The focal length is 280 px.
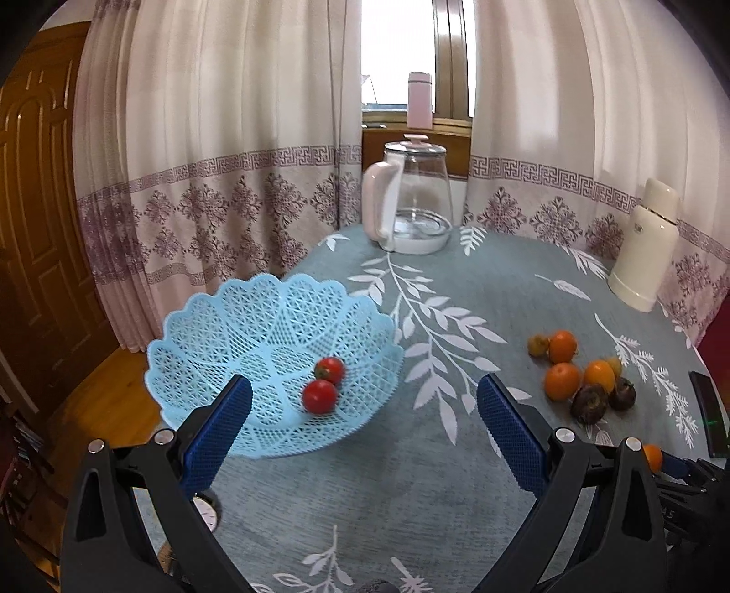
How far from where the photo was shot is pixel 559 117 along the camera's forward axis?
42.3 cm

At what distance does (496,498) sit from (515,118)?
687 mm

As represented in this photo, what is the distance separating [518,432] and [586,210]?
690 mm

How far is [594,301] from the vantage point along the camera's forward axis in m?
0.35

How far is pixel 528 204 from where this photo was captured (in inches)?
22.41

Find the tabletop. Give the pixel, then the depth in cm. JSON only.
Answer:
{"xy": [365, 493], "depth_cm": 16.4}

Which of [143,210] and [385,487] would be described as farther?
[143,210]

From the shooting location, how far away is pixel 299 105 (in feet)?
1.80

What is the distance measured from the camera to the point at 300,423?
21.0 centimetres

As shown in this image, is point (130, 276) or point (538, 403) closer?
point (538, 403)

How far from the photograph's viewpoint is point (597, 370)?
0.21m

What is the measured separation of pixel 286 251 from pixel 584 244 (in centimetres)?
80.6

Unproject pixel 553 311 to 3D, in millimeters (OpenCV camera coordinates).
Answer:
(274, 18, 336)

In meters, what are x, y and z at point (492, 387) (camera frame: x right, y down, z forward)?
(0.051, 0.035, 0.098)

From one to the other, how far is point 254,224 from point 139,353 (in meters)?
1.19

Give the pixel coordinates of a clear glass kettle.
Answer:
[411, 201]

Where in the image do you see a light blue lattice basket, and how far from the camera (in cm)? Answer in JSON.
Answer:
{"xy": [237, 329], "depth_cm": 27.9}

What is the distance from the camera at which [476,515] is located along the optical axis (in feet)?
0.47

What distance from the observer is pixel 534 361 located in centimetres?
26.8

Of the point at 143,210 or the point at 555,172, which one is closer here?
the point at 555,172
